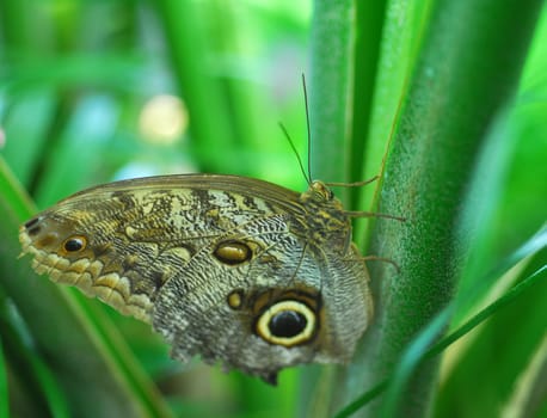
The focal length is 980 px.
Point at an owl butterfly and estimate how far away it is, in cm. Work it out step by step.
Pixel: (215, 265)
Edges: (26, 222), (370, 301)
Apparent size = √((370 - 26)² + (301 - 222)²) = 353 px
Actual size ≈ 7.8 cm
Distance from the camera = focal length · actual size / apparent size = 980 · 7.8 / 353 = 21.7 cm
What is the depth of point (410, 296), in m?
0.183
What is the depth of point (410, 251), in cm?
18.0
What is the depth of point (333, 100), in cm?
19.8
